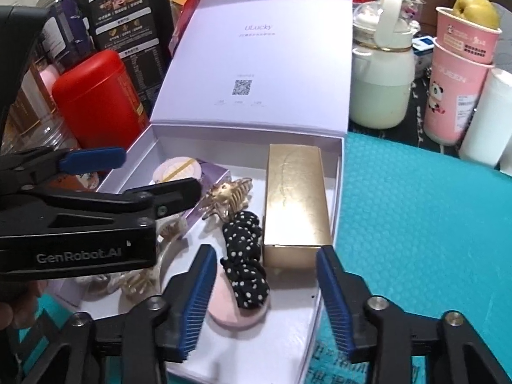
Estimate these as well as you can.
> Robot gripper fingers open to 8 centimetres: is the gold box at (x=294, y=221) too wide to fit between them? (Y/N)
N
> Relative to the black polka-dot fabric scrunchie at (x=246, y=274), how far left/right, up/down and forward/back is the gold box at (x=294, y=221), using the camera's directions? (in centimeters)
right 3.2 centimetres, up 3.6 centimetres, forward 0.5 centimetres
